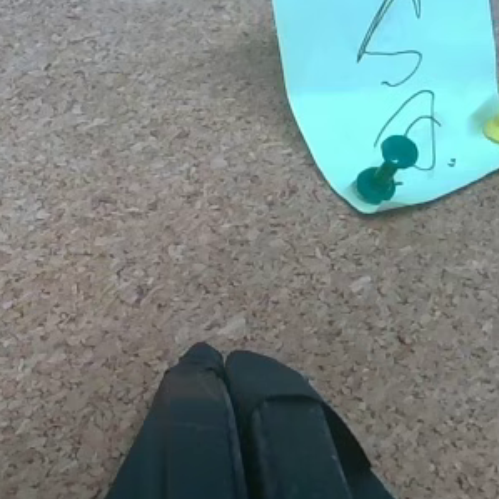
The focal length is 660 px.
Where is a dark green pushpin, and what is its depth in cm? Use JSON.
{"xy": [376, 184], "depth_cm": 12.5}
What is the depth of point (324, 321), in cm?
11.2
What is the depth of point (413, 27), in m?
0.135
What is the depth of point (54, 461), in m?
0.096
